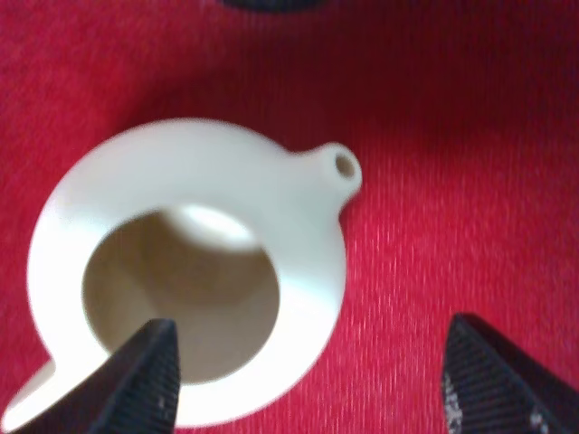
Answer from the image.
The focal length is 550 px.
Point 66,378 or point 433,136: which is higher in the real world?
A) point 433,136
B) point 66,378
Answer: B
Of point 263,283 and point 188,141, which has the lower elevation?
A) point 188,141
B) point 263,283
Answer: B
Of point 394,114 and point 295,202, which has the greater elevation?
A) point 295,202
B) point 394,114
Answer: A
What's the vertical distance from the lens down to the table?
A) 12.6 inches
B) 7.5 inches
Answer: B
